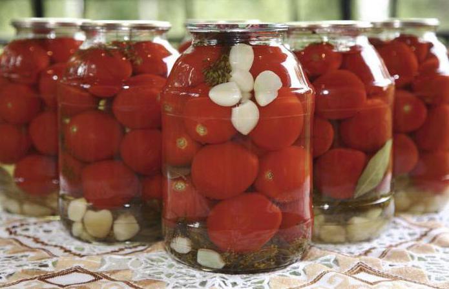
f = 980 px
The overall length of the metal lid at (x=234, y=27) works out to 3.8 in.
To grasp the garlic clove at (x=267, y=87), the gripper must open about 0.9 in.
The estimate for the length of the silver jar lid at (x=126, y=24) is 3.7 in.
